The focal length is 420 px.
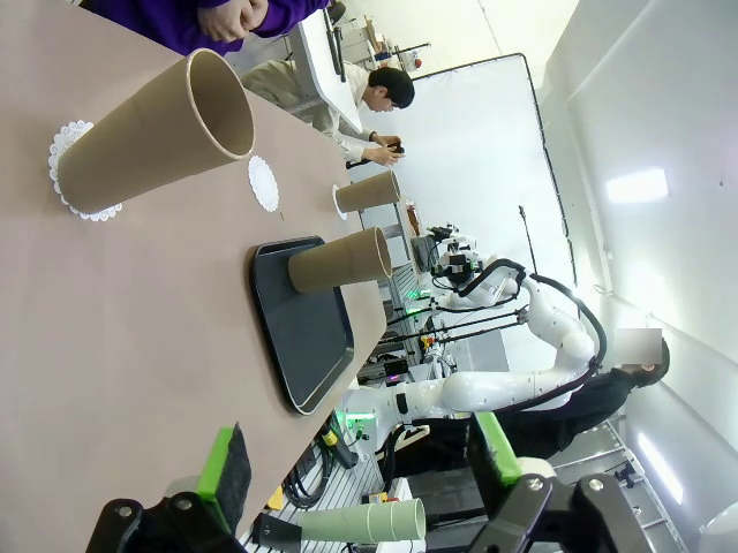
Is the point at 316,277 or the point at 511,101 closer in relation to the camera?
the point at 316,277

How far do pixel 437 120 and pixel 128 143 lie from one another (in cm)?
336.2

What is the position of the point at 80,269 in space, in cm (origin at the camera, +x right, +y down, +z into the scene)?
(-22.5, -1.3, 28.1)

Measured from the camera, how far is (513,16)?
3465 mm

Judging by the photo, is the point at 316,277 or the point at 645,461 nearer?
the point at 316,277

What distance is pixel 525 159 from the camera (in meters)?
3.250

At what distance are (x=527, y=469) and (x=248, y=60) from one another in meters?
2.869

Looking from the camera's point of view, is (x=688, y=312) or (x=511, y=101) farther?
(x=511, y=101)

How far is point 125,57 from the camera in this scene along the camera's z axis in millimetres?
359

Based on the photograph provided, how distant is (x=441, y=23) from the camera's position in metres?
3.602

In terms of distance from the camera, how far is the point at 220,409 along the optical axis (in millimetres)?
426

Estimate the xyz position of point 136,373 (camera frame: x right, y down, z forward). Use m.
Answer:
(-0.194, 0.076, 0.320)

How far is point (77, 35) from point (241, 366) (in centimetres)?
41.9

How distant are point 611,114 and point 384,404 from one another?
3.204m

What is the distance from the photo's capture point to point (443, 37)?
11.975 ft

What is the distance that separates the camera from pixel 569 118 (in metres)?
3.679

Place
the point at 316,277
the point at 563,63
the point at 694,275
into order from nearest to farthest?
1. the point at 316,277
2. the point at 694,275
3. the point at 563,63

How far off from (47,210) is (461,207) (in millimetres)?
3344

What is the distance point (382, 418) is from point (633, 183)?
290.2 centimetres

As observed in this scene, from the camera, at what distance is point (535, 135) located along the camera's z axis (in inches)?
126.33

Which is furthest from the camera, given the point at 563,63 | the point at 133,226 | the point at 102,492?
the point at 563,63

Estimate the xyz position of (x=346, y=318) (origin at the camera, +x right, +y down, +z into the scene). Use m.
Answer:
(-0.033, 0.071, 0.893)

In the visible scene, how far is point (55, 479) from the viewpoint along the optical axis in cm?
20.9
